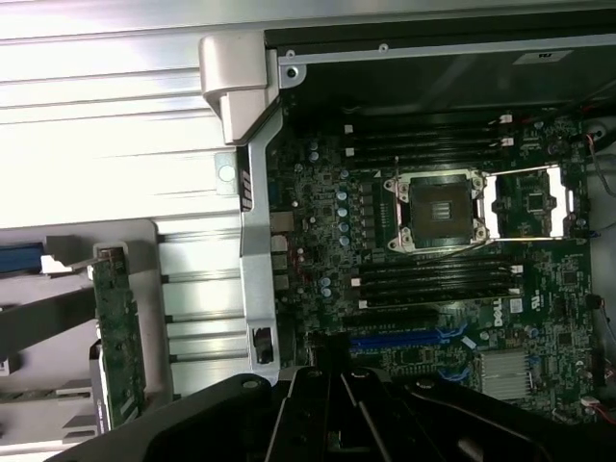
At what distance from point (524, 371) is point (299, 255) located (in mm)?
239

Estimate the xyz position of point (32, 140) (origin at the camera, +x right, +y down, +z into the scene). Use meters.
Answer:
(-0.268, -0.093, 0.365)

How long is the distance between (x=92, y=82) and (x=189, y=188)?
0.453 ft

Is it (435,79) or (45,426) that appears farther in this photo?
(45,426)

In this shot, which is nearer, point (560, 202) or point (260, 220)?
point (260, 220)

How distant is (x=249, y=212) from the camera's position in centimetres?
21.7

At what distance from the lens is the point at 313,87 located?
246 millimetres

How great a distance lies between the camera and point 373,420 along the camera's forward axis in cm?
8.3

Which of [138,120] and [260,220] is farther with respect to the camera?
[138,120]

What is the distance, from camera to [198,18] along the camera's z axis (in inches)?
14.08

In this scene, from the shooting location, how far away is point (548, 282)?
0.357 meters

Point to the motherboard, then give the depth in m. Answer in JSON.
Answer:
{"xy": [540, 290], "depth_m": 0.357}

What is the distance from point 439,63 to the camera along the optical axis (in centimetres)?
21.8

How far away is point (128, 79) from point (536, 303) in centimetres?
44.6

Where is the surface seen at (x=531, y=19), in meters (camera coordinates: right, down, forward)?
(0.121, -0.116, 0.202)

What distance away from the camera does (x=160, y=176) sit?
36.6 cm

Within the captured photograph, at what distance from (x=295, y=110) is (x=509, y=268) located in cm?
23.7

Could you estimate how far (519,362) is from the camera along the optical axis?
355mm
